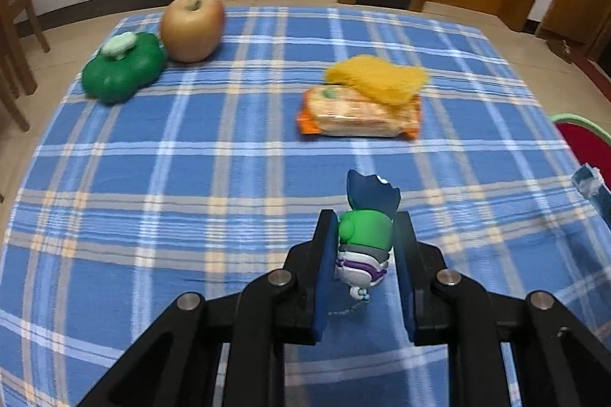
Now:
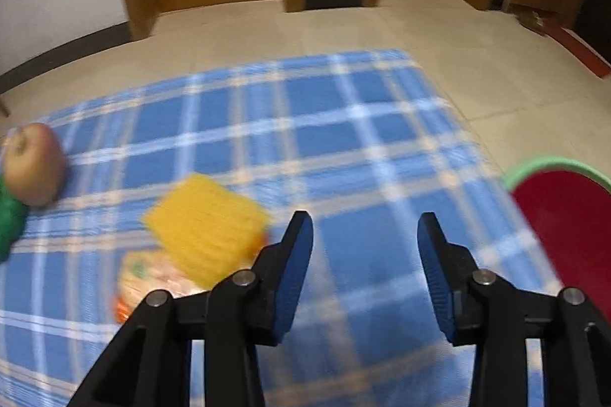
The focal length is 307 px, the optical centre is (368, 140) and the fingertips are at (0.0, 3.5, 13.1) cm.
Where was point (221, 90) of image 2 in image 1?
[357, 21]
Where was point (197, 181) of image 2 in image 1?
[367, 56]
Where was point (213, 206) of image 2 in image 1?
[387, 67]
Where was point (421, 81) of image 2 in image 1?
[492, 48]
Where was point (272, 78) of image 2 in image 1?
[394, 23]
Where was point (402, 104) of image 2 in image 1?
[481, 57]
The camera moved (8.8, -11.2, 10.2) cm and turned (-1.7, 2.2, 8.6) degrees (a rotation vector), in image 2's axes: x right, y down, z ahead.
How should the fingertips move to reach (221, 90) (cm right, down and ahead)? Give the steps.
In image 1: (357, 21)
Lens distortion: too large to triangulate
Depth by eye ≈ 26.8 cm
Right of the camera ≈ -14.1 cm
Down from the camera ≈ -4.8 cm
From the fingertips = (right, down, depth) - fingertips = (-14.1, -4.8, 26.8) - (0.0, 3.5, 13.1) = (-14.1, -8.3, 13.7) cm
Is that point where the fingertips would close? no
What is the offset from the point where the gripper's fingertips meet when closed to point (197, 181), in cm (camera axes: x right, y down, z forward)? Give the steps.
In image 1: (367, 56)
Lens distortion: too large to triangulate
Depth by eye ≈ 17.8 cm
Right of the camera ≈ -11.2 cm
Down from the camera ≈ 2.6 cm
From the fingertips = (right, down, depth) - fingertips = (-11.2, 2.6, 17.8) - (0.0, 3.5, 13.1) = (-11.2, -0.9, 4.7) cm
Is that point where the fingertips would close? no
